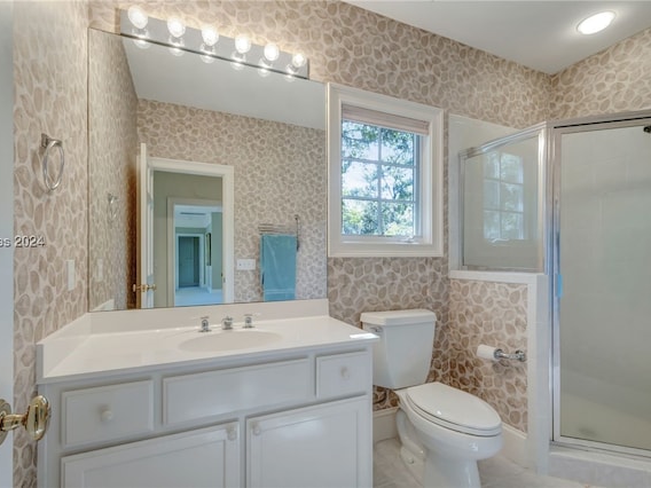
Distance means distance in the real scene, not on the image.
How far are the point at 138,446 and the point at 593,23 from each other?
3.21 metres

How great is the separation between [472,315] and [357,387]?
1075 mm

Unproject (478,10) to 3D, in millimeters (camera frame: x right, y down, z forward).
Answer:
(912, -1392, 1973)

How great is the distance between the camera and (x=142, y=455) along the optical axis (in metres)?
1.02

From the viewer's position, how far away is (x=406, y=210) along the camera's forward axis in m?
2.21

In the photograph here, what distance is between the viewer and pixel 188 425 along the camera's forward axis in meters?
1.09

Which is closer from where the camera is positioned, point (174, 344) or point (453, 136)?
point (174, 344)

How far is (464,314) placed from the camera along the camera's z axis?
2133 mm

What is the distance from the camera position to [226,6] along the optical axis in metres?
1.65

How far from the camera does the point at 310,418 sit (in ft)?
4.15

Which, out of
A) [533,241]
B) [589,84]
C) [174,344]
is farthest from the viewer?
[589,84]

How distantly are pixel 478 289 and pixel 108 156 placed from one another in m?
2.10

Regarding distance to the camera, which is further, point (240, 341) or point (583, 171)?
point (583, 171)

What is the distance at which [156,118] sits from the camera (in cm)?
152

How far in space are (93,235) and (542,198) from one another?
7.55ft

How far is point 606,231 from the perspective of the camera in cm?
210

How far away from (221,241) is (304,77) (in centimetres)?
100

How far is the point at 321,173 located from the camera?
185 centimetres

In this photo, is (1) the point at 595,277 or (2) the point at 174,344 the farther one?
(1) the point at 595,277

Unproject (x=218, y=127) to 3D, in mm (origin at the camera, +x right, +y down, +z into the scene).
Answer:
(-536, -581, 1637)

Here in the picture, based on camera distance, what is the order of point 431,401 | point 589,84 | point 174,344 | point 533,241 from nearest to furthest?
1. point 174,344
2. point 431,401
3. point 533,241
4. point 589,84

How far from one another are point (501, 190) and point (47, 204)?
7.68 feet

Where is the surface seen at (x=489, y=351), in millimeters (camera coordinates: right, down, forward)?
(935, 610, 1882)
